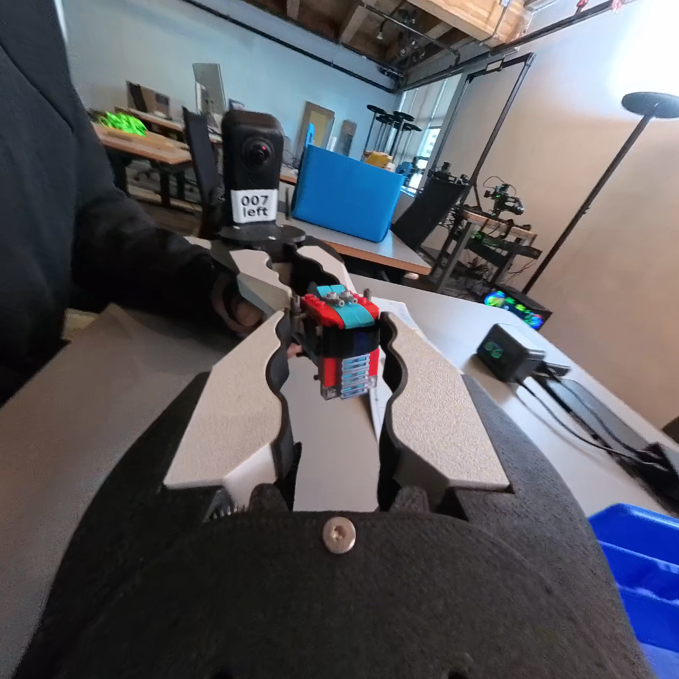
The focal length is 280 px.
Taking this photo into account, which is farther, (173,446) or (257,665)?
(173,446)

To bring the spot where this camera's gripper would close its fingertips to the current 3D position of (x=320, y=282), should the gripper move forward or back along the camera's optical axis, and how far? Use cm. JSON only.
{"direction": "forward", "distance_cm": 5.1}

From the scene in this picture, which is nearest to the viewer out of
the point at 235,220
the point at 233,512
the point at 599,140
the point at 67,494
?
the point at 233,512

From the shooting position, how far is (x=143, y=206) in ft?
9.759

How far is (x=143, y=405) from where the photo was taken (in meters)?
0.220

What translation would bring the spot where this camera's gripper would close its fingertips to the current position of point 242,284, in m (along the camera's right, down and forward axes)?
(-0.061, -0.020, 0.029)

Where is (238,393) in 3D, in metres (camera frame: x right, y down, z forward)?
(-0.030, 0.016, 0.084)

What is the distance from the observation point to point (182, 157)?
2284mm

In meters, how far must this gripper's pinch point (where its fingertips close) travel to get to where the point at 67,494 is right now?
0.185

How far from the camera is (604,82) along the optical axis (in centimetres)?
255.4

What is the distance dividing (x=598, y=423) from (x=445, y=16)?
5.226 meters

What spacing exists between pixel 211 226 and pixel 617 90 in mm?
3573

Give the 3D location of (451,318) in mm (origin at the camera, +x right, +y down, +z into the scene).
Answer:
(222, -43, 566)

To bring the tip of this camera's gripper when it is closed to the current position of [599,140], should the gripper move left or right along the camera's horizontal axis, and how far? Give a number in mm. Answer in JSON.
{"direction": "right", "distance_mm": 2315}

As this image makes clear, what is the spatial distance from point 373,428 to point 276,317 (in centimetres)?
18.4

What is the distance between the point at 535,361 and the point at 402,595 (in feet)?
1.449

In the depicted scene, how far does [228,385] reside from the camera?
3.43 inches

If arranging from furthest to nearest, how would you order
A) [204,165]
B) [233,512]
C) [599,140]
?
[599,140], [204,165], [233,512]

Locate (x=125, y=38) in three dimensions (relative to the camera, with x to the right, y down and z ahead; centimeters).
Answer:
(-342.6, -481.8, 455.8)

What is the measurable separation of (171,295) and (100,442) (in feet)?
0.586

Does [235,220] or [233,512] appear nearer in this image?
[233,512]

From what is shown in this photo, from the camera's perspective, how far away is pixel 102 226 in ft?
1.052

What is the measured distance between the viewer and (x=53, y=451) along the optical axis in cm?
17.7

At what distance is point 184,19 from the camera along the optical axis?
15.378ft

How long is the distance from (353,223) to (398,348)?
3.827 feet

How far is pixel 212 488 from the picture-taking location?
0.061m

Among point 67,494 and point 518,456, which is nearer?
point 518,456
